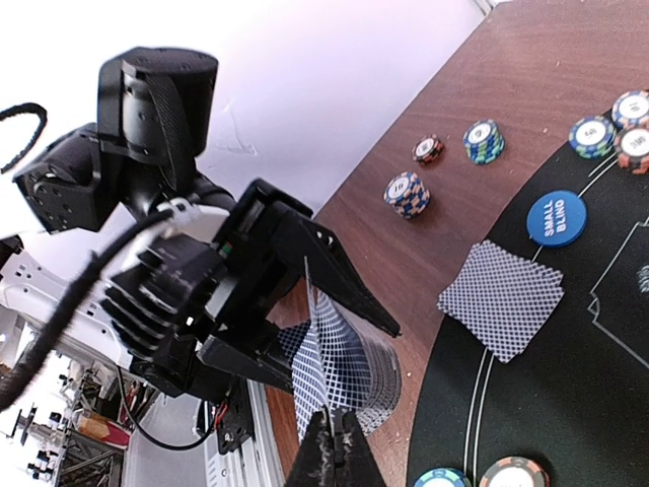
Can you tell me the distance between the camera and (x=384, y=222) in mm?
388

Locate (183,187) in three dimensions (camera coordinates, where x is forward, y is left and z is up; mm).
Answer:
(189, 86, 32)

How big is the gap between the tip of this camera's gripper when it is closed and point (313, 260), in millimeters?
84

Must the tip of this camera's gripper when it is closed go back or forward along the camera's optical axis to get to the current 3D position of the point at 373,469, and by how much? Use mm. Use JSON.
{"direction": "back", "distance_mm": 31}

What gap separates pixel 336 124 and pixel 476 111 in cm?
24.9

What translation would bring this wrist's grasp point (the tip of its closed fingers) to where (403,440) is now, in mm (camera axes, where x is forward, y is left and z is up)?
(127, -52, -92)

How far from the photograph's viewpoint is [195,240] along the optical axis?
0.12 m

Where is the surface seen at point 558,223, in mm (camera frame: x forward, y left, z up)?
(211, -165, 12)

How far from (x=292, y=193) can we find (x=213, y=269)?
475mm

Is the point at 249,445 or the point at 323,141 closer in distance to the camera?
the point at 249,445

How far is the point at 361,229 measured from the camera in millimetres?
419

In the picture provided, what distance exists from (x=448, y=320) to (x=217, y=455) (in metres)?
0.34

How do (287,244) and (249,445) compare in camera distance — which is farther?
(249,445)

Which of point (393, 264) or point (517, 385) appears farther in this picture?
point (393, 264)

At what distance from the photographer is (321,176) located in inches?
22.87

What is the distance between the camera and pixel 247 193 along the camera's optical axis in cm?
16.9

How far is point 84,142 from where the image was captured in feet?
0.64

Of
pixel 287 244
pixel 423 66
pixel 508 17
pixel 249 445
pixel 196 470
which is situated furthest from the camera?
pixel 423 66

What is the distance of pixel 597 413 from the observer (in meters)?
0.13

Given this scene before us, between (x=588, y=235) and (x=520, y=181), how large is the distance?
0.296 ft

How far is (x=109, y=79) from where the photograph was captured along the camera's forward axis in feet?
0.50

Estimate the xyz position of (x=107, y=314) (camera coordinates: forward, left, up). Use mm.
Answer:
(92, 70, -23)

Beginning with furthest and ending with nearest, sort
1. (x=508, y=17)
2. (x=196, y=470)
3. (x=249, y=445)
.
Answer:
(x=508, y=17), (x=196, y=470), (x=249, y=445)

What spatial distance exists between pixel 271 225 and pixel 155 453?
62.3cm

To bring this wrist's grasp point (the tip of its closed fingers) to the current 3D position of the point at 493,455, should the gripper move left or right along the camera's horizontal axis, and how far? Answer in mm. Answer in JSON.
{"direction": "right", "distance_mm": 97}

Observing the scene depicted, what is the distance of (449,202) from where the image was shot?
1.065 feet

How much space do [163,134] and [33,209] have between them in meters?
0.14
